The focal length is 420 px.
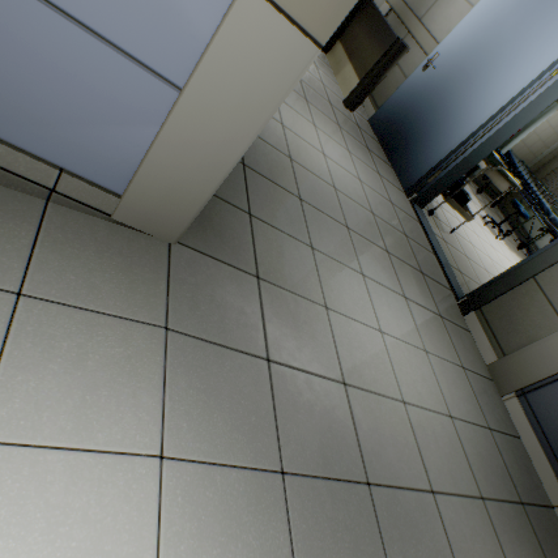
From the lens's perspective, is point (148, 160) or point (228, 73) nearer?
point (228, 73)

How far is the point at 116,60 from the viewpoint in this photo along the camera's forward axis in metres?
1.37

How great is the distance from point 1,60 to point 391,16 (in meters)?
6.87

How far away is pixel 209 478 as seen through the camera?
4.30ft

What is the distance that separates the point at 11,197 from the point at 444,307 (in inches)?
132

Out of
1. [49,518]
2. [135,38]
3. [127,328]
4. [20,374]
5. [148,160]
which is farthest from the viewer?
[148,160]

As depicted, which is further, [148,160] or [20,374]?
[148,160]

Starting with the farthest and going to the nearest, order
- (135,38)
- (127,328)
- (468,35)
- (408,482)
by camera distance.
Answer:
(468,35) > (408,482) > (127,328) > (135,38)

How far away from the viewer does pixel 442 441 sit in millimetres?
2408

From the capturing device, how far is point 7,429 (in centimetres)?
107

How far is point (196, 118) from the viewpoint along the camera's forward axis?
1.50m

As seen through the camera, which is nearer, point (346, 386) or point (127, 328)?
point (127, 328)

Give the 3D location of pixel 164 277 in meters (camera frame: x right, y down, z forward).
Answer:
(-0.48, 0.00, 1.74)

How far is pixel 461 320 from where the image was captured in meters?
3.87

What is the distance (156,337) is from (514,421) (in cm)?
303

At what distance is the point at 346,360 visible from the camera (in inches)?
89.1

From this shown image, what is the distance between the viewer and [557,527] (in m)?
2.71

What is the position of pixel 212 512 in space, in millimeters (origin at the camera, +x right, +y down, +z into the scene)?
(-213, 747, 1243)

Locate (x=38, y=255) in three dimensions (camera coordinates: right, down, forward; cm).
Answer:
(-86, -8, 148)

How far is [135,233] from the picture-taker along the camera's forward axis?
1.82 metres

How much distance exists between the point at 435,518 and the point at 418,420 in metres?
0.55

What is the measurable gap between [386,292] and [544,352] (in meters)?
1.37

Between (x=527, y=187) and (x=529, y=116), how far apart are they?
3.84 m
